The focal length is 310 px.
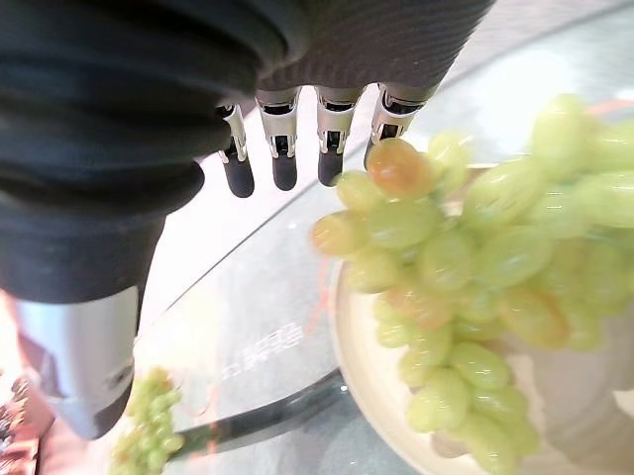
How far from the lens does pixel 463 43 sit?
7.8cm

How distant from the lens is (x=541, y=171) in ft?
0.347

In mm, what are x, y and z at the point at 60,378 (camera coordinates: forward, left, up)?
(70, 53, -28)

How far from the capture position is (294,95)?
121 millimetres

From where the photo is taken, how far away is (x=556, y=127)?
10.0 centimetres

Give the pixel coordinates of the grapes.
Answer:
(446, 256)

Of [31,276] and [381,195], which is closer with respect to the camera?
[31,276]

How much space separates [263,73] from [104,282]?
0.056 meters

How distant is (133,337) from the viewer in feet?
0.259

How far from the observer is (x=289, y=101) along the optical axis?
0.410ft

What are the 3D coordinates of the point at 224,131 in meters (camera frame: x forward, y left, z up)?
(0.070, 0.017, 0.028)

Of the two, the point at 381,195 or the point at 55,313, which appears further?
the point at 381,195

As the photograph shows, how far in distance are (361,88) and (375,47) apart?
0.031m

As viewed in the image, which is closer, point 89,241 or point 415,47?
point 89,241

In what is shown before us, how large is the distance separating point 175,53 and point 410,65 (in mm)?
63

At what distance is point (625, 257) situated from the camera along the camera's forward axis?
11.1cm

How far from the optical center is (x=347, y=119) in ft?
0.481

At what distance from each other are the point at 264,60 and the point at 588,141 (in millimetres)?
103
